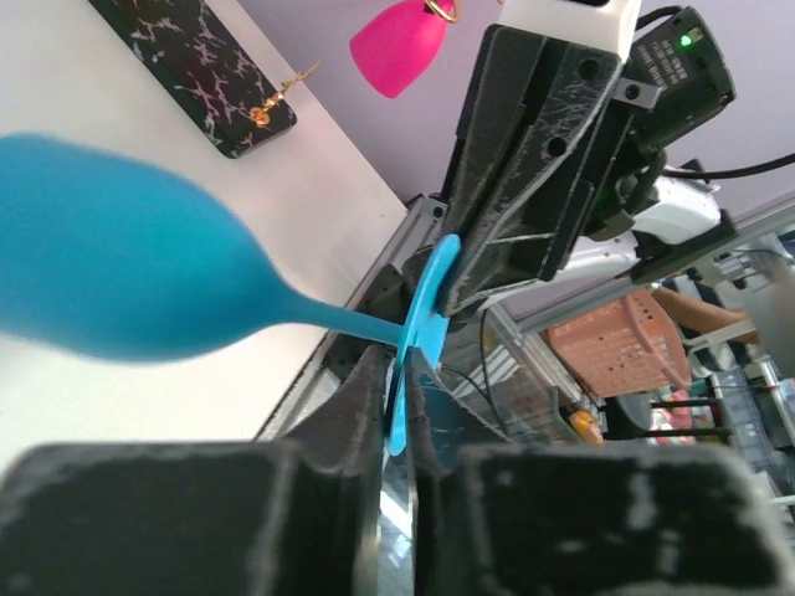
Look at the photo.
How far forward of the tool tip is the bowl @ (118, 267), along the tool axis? 0.02m.
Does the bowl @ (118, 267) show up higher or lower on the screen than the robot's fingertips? Higher.
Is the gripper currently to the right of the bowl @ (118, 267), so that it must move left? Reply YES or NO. YES.
